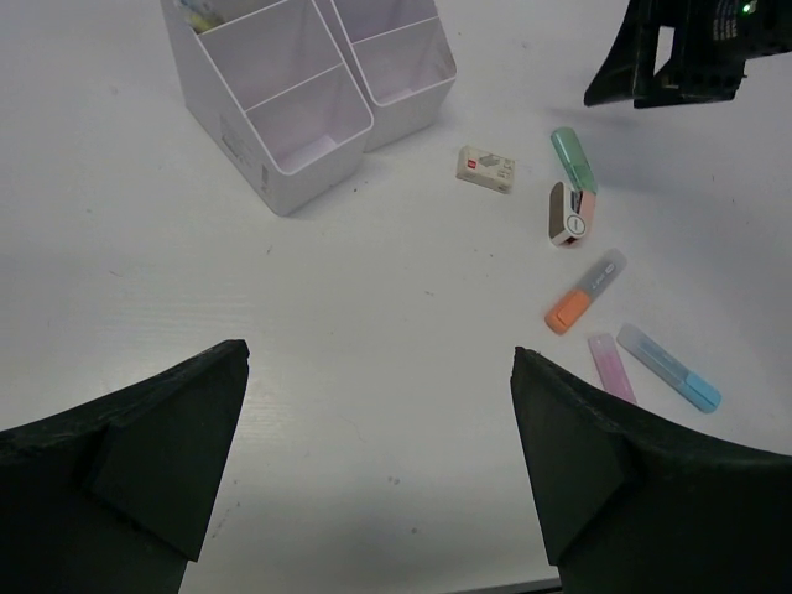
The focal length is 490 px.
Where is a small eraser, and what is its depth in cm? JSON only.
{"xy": [488, 170], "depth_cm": 47.3}
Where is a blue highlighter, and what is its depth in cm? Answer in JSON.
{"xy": [702, 395], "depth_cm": 46.3}
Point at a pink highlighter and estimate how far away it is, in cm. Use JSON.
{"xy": [614, 374], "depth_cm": 45.5}
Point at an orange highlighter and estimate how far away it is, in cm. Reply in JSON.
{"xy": [603, 272], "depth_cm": 47.7}
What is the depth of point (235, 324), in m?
0.382
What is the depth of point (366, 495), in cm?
37.0
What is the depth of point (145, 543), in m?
0.092
